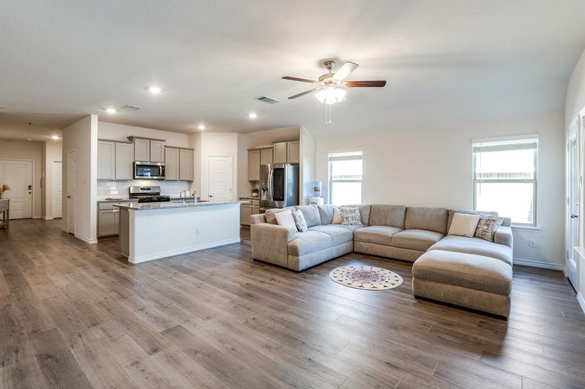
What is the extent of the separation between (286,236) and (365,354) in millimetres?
2226

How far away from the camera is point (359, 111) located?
208 inches

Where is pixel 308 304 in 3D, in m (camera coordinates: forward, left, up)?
(2.98, -0.17, -1.17)

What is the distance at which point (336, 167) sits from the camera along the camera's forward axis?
666 centimetres

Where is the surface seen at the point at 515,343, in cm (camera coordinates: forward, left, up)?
(229, -182, -122)

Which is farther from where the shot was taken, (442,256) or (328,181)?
(328,181)

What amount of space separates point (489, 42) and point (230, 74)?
2.85 meters

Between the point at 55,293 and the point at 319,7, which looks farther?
the point at 55,293

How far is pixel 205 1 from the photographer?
2.14 m

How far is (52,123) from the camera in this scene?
662 centimetres

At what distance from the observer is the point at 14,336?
7.69 feet

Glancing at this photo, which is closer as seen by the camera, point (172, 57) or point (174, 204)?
point (172, 57)

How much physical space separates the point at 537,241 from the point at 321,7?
4.75m

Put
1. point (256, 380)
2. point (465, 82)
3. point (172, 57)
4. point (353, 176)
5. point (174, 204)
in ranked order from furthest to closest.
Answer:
1. point (353, 176)
2. point (174, 204)
3. point (465, 82)
4. point (172, 57)
5. point (256, 380)

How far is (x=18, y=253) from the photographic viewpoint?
4920mm

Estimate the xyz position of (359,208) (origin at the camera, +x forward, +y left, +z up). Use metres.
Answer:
(5.89, -1.41, -0.30)

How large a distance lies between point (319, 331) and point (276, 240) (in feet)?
6.41

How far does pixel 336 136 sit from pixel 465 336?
4.90m

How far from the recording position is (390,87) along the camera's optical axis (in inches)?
155

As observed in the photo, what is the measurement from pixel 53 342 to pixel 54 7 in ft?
8.77

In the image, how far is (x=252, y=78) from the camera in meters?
3.72

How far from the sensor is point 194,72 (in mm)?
3525

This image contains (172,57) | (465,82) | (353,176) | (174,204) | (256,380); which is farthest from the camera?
(353,176)
